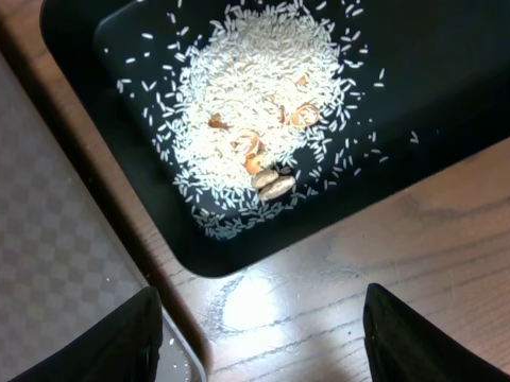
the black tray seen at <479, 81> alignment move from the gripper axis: right: 14 cm, up: 4 cm
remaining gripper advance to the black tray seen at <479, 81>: 16 cm
